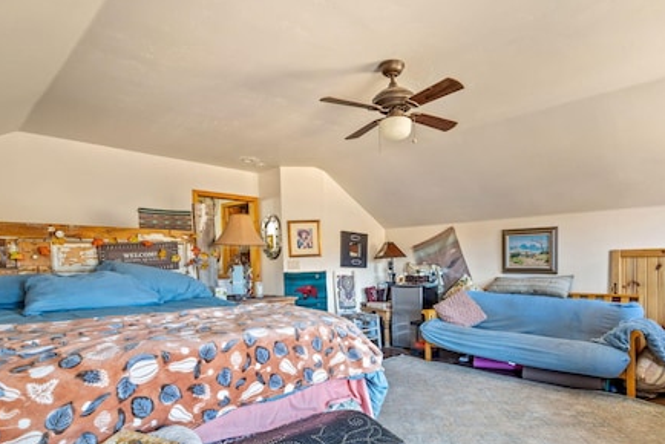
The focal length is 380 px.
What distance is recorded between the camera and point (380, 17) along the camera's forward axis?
1.92 m

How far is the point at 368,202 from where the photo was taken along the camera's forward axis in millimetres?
5354

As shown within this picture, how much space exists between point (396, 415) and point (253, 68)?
2.53 metres

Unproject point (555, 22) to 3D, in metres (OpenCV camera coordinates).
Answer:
(1.15, -1.01, 1.93)

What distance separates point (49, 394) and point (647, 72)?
3.55m

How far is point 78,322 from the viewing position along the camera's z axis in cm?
209

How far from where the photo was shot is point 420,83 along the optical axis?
8.61ft

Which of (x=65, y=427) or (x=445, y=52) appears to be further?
(x=445, y=52)

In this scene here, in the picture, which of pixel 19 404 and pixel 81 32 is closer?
pixel 19 404

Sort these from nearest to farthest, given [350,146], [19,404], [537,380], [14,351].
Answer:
[19,404] → [14,351] → [537,380] → [350,146]

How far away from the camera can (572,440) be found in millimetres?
2152

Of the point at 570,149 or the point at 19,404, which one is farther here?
the point at 570,149

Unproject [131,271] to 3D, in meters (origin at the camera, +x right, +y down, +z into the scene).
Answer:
(-1.65, 0.43, 3.27)

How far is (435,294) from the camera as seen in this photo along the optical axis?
490cm

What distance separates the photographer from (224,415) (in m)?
1.52

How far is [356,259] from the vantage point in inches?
209

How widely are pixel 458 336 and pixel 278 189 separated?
107 inches

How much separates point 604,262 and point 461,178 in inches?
68.5

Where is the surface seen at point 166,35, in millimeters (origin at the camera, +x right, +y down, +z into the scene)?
(-834, -938, 2095)

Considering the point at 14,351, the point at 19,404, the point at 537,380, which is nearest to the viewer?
the point at 19,404

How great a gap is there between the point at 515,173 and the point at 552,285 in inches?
51.0

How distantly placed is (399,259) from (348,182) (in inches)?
57.4

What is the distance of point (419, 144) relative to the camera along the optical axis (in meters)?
3.96
